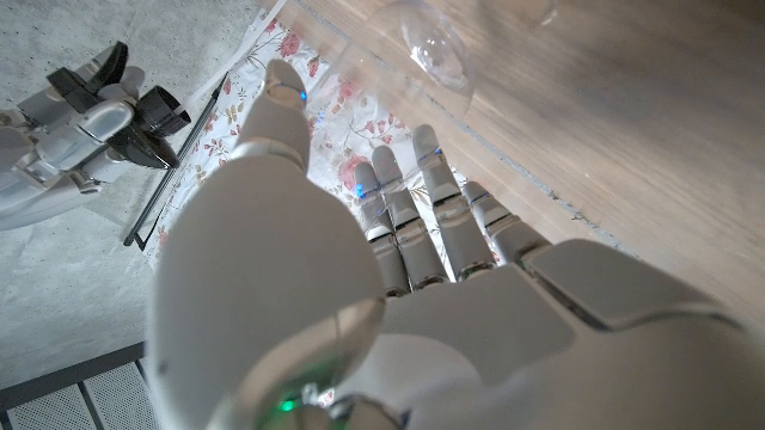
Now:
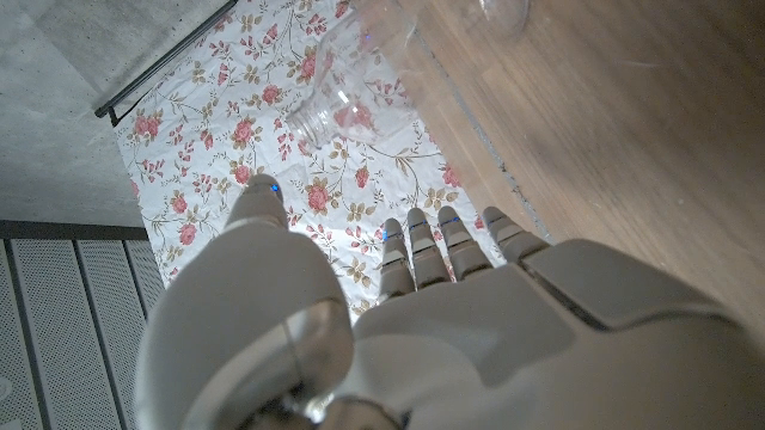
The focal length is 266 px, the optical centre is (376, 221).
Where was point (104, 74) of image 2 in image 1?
[122, 208]
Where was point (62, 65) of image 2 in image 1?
[86, 215]
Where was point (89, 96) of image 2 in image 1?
[114, 231]
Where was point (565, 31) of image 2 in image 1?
[661, 90]
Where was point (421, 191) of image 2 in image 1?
hidden
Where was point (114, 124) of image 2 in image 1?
[142, 248]
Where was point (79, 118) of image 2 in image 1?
[112, 254]
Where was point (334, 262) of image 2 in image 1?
hidden
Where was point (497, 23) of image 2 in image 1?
[525, 77]
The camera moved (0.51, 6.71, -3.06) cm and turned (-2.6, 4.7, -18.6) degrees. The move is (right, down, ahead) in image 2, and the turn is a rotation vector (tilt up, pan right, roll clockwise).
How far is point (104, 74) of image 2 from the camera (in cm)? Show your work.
In image 1: (122, 208)
Lens distortion: small, but non-square pixels can throw off triangulation
Depth by eye ≈ 82.7 cm
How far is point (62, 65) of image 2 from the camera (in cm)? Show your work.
In image 1: (86, 215)
Lens distortion: small, but non-square pixels can throw off triangulation
Depth by eye ≈ 76.1 cm
